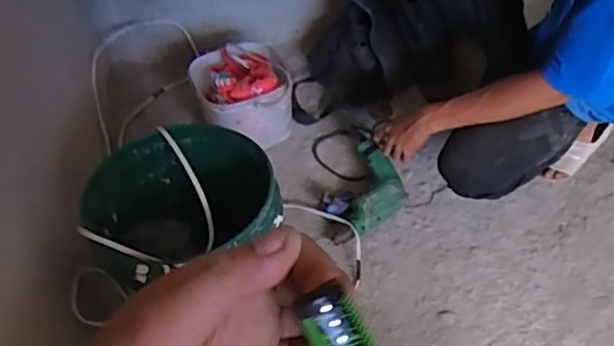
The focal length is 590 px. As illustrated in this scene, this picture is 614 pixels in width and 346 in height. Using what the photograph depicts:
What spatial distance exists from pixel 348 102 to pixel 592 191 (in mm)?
620

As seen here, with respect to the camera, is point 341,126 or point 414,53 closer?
point 414,53

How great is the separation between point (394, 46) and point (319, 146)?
0.301 meters

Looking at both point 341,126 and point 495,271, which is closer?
point 495,271

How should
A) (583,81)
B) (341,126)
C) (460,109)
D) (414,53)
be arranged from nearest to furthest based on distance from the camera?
(583,81)
(460,109)
(414,53)
(341,126)

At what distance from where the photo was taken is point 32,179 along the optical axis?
1.101 metres

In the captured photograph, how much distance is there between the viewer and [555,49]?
99.2 cm

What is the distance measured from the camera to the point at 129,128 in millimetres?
1511

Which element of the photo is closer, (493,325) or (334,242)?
(493,325)

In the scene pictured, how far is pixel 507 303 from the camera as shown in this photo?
1077 mm

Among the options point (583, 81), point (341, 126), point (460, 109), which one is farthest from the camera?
point (341, 126)

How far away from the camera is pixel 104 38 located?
5.033 feet

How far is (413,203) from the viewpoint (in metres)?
1.303

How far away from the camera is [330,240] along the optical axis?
1198 millimetres

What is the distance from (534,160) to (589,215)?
0.903 ft

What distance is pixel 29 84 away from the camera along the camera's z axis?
3.545 feet

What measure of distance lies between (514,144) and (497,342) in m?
0.360

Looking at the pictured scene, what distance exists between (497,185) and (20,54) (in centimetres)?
86.1

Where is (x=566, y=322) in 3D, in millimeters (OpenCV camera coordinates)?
(477, 274, 1037)

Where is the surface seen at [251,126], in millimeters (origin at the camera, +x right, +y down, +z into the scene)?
(-122, -102, 1352)

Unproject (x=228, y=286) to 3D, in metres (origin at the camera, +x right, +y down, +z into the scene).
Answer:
(-0.028, 0.042, 0.221)

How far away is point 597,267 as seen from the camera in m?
1.130

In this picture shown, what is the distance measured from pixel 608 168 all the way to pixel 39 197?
3.869 feet
